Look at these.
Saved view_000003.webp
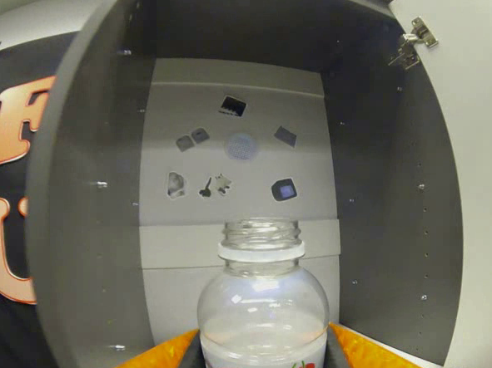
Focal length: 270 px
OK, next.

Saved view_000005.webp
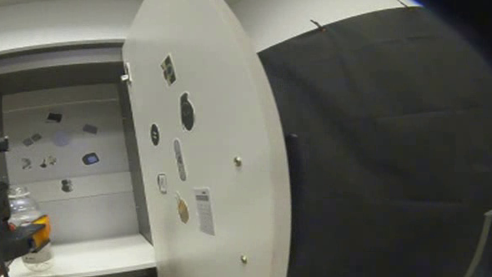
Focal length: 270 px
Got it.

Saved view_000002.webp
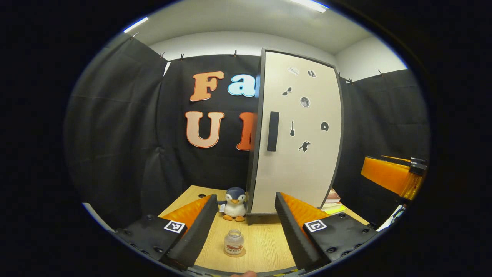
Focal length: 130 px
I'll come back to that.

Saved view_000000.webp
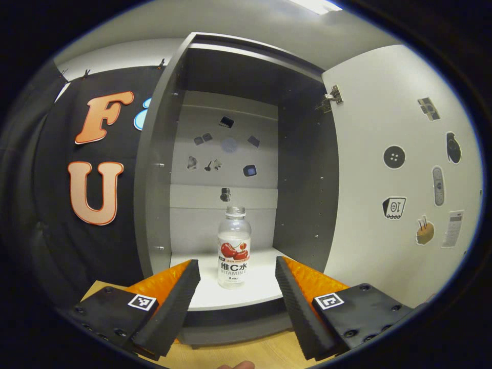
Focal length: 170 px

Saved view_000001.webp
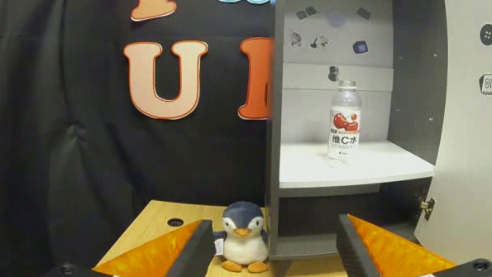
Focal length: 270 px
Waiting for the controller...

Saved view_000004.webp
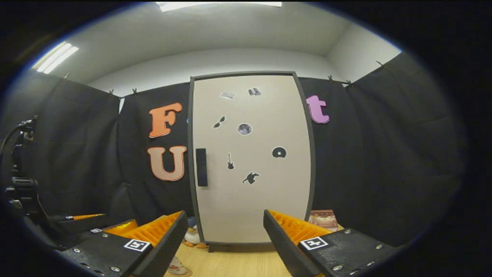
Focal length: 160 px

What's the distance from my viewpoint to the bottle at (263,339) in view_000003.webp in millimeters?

about 91 mm

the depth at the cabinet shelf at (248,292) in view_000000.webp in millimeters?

about 263 mm

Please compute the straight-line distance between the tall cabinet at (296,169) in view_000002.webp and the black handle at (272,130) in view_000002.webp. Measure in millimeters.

about 197 mm

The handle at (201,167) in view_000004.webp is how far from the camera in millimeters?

about 511 mm

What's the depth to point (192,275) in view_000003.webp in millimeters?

about 382 mm

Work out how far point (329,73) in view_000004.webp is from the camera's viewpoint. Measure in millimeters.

about 1809 mm

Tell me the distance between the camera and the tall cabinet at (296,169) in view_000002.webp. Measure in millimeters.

about 425 mm

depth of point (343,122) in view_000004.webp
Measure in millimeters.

about 1068 mm

